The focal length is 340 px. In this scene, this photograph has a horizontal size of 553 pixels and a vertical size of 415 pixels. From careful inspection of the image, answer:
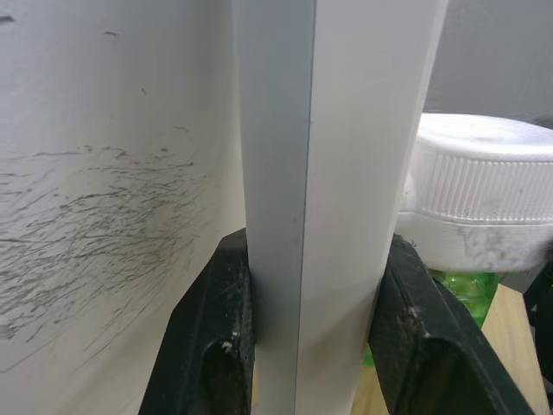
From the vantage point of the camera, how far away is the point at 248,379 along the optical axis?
0.220 ft

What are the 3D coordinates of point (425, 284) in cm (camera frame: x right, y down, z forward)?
(2.9, 1.5, 6.5)

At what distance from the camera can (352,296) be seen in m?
0.068

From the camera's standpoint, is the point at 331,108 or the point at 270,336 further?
the point at 270,336

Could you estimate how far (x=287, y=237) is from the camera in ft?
0.205

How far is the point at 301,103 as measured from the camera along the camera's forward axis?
5.5 cm

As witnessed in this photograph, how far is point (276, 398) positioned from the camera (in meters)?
0.089

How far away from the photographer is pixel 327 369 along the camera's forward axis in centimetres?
8.1

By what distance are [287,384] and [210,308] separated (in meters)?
0.035

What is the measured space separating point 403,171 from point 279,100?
0.082 ft

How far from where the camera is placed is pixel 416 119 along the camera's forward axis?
0.186ft

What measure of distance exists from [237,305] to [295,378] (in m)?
0.031

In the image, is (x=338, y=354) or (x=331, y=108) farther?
(x=338, y=354)

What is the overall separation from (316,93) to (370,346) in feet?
0.192

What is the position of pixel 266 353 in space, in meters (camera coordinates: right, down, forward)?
(-0.002, 0.035, 0.081)

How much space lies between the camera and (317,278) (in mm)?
66

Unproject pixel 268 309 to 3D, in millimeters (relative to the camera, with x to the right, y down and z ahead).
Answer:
(-1, 22, 73)

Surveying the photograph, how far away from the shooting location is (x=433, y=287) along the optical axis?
0.066 m

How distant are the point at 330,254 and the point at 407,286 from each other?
16mm
